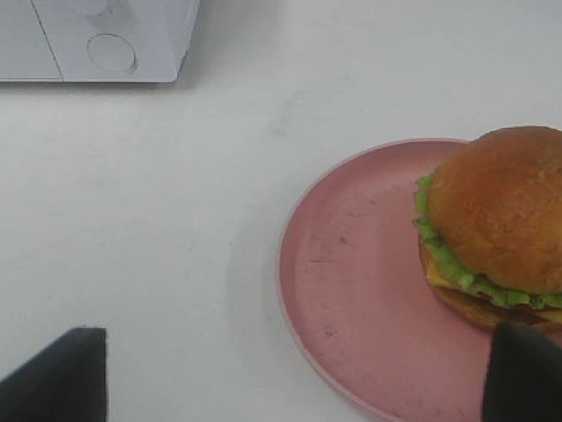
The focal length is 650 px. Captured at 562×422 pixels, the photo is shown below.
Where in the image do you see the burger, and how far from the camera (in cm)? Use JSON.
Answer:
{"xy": [528, 228], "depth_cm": 32.0}

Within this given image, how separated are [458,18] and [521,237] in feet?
1.08

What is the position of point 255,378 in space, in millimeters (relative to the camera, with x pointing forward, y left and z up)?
(377, 15, -96)

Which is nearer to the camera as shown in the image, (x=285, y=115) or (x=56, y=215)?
(x=56, y=215)

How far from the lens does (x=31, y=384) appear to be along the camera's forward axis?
9.4 centimetres

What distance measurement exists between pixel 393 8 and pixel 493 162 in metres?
0.31

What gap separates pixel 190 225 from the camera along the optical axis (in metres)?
0.45

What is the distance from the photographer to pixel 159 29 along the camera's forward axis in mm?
485

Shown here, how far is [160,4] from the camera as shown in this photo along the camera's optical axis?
0.47m

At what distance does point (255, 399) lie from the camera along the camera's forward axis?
36.9cm

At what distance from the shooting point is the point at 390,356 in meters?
0.37

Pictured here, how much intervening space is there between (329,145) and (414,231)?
0.10m

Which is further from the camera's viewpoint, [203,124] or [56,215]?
[203,124]

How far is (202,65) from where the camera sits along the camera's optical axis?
56.1 cm

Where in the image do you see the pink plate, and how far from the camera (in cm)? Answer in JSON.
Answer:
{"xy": [349, 305], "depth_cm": 39.6}

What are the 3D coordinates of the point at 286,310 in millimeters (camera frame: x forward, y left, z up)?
(379, -3, -58)

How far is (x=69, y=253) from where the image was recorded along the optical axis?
442mm

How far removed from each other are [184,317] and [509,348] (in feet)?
1.03
